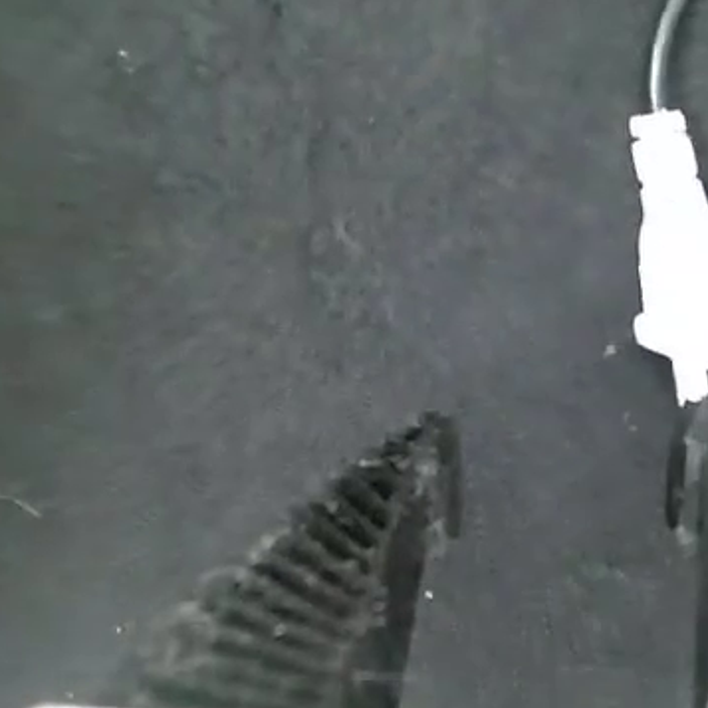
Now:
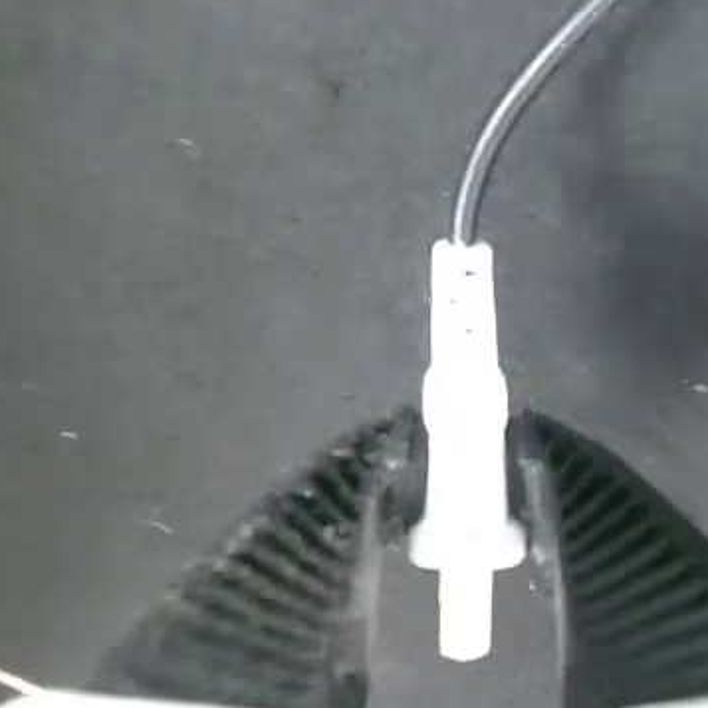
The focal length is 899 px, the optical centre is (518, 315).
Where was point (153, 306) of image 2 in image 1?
[60, 229]
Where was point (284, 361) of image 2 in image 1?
[187, 302]
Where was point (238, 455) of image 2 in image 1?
[122, 414]
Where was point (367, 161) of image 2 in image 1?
[300, 83]
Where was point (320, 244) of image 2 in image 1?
[242, 170]
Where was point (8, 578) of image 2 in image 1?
out of view
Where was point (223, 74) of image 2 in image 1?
out of view
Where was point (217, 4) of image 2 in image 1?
out of view
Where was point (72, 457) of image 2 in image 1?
out of view
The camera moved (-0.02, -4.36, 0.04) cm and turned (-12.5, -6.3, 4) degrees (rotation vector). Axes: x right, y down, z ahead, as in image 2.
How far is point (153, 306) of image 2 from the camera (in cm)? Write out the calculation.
Same point in image 1: (60, 229)
Lens distortion: small
With the camera's turn undone = (60, 229) rotated by (12.5, 6.3, -4) degrees = (151, 62)
Parallax in y = 62 - 306 = -244 px
Pixels from centre = 62 - 315 = -253 px
Depth = (focal length · move down - pixels from centre · move ahead) / parallax = (899 · (-4.36) - (-253) · 0.04) / (-244) = (-3919.64 - (-10.12)) / (-244) = -3909.52 / (-244) = 16.0 cm
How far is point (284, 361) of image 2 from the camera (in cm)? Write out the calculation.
Same point in image 1: (187, 302)
Lens distortion: small
With the camera's turn undone = (187, 302) rotated by (12.5, 6.3, -4) degrees = (282, 126)
Parallax in y = 126 - 361 = -235 px
Pixels from centre = 126 - 315 = -189 px
Depth = (focal length · move down - pixels from centre · move ahead) / parallax = (899 · (-4.36) - (-189) · 0.04) / (-235) = (-3919.64 - (-7.56)) / (-235) = -3912.08 / (-235) = 16.6 cm
